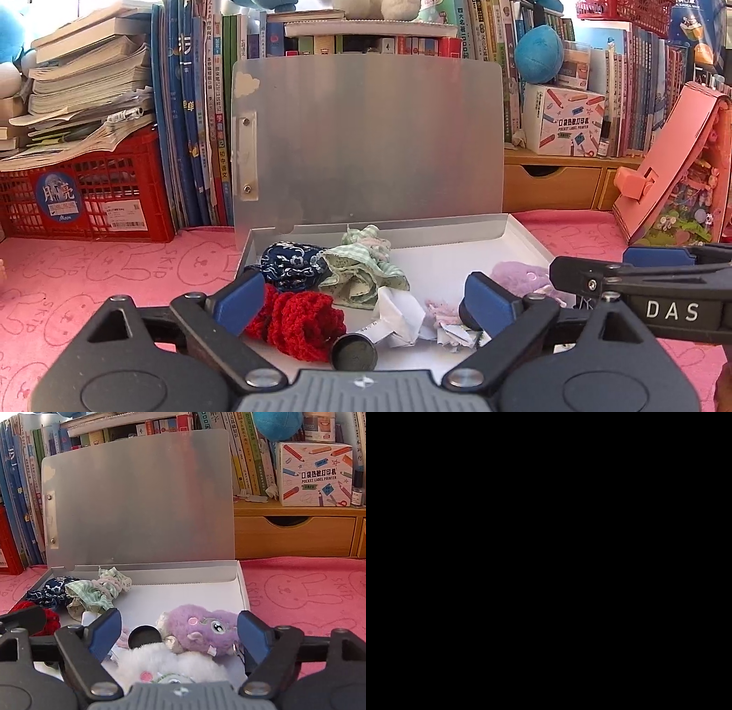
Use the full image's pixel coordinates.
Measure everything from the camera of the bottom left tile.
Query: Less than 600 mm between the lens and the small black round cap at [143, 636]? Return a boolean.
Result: True
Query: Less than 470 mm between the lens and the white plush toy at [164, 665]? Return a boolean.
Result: True
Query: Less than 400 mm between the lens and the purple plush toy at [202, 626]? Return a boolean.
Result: True
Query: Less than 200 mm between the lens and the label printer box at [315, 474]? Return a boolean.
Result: False
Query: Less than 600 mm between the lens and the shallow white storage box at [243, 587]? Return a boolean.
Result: True
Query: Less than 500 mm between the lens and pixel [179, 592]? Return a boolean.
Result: True
